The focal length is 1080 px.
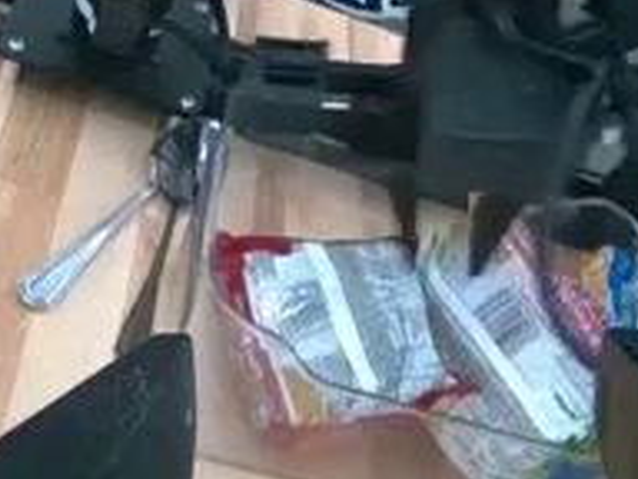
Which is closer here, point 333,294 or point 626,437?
point 626,437

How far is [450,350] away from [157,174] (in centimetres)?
20.7

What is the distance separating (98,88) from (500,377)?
0.31 m

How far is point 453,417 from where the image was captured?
51.2 centimetres

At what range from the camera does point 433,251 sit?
1.681ft

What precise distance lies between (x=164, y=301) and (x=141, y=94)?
0.475ft

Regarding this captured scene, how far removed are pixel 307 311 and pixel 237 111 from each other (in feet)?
0.46

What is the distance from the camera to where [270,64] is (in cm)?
42.5

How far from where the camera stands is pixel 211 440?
52.2cm

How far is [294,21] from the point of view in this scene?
0.81 metres

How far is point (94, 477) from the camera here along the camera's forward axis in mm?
73

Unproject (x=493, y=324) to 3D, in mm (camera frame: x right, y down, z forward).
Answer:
(85, 41, 532)

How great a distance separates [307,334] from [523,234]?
127 millimetres

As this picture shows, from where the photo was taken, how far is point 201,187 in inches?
23.86

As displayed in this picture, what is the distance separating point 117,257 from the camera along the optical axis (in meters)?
0.58

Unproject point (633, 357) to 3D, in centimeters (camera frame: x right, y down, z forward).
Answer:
(2.9, 1.1, 9.9)

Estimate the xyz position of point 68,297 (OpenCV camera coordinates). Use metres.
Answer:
(-0.128, 0.029, 0.550)

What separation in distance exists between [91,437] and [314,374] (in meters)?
0.42

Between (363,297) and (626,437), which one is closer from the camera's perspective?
(626,437)

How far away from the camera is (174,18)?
665mm
